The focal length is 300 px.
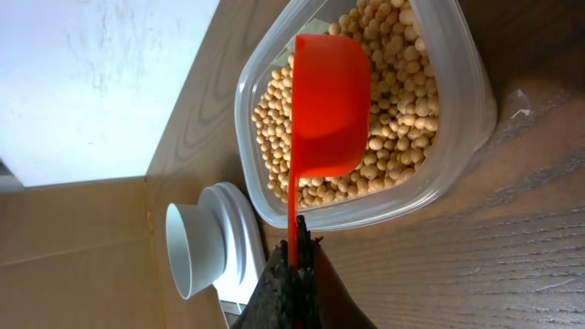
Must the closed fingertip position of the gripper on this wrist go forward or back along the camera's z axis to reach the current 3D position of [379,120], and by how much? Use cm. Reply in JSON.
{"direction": "forward", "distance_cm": 6.0}

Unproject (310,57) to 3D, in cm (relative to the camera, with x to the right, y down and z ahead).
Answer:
(0.7, -3.8, 10.7)

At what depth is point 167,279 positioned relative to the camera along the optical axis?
0.900 m

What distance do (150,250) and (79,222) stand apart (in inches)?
9.62

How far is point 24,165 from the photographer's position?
0.797 m

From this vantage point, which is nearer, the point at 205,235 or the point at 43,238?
the point at 205,235

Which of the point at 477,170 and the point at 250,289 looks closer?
the point at 477,170

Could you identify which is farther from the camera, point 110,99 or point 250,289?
point 110,99

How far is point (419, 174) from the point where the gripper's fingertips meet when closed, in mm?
59

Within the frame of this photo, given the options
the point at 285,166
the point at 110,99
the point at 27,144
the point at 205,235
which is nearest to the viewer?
the point at 285,166

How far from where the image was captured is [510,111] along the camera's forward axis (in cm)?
14.2

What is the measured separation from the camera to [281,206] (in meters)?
0.201

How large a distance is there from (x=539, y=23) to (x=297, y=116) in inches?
4.75

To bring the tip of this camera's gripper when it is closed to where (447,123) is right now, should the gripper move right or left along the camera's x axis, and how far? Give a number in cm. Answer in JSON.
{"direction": "right", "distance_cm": 5.3}

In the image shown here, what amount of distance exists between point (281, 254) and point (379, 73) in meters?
0.105

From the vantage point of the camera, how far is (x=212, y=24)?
17.57 inches

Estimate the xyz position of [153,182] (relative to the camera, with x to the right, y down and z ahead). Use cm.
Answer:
(-45.3, 6.4, 98.0)

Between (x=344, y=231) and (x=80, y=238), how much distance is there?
1049 millimetres

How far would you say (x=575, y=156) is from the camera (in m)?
0.125

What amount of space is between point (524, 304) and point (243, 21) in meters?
0.368

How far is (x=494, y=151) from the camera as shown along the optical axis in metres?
0.149

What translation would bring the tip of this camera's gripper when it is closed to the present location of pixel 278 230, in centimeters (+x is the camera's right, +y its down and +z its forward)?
(-1.2, 4.1, 23.6)

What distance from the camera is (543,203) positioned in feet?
0.441

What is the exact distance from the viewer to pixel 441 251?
177 millimetres

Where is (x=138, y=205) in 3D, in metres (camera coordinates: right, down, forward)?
(-0.555, 0.155, 1.085)

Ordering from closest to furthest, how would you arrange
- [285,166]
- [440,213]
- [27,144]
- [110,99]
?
[440,213] < [285,166] < [110,99] < [27,144]

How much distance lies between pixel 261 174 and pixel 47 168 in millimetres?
930
